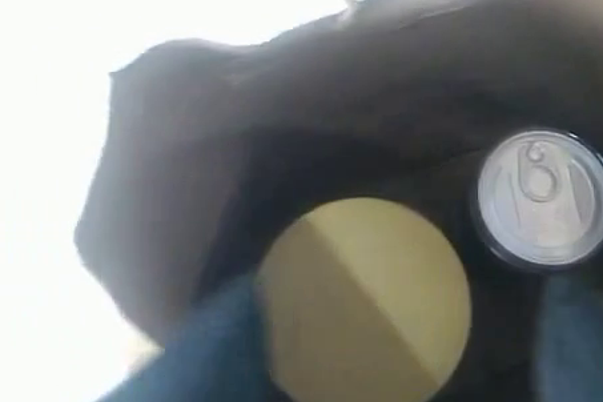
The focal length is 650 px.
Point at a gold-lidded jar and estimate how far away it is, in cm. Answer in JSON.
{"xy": [362, 309], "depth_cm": 27.4}
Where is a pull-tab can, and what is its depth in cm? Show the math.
Pixel: (547, 197)
Edge pixels: (544, 129), (544, 268)
Span in the image = 268 - 129 = 139 px
Actual span ≈ 6.9 cm
Depth = focal length · actual span / span in the image = 650 · 6.9 / 139 = 32.3 cm
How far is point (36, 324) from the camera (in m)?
0.426
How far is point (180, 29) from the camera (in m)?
0.490
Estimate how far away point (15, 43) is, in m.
0.481
